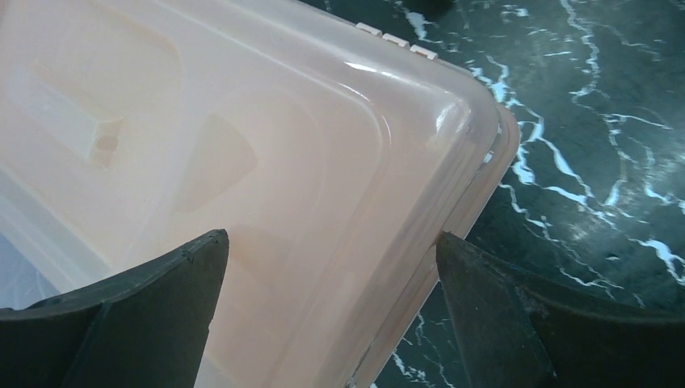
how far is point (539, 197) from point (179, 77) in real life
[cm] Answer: Approx. 27.7 cm.
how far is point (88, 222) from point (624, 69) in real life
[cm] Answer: Approx. 37.5 cm.
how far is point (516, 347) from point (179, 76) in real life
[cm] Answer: Approx. 17.6 cm.
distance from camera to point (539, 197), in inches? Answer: Approx. 11.3 in.
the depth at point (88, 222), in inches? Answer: Approx. 7.4 in.
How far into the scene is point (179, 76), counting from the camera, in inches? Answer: Approx. 6.7 in.
